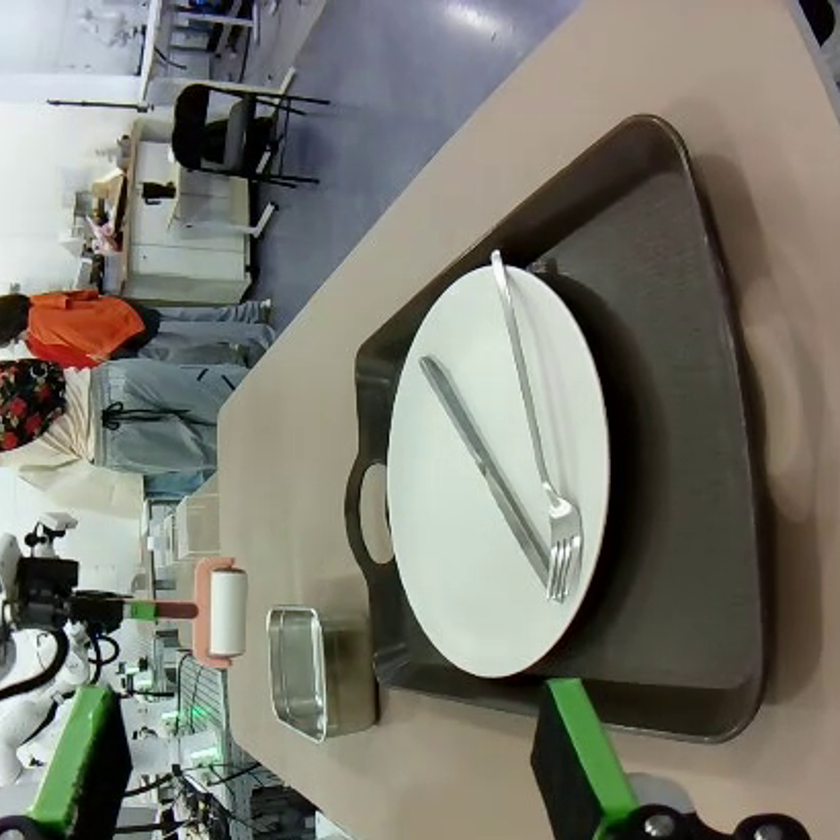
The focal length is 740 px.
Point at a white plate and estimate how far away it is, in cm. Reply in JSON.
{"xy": [478, 603], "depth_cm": 47.4}
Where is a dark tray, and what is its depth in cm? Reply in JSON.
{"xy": [664, 644], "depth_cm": 34.0}
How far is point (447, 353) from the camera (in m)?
0.51
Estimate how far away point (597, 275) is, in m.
0.38
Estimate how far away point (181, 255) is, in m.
4.13
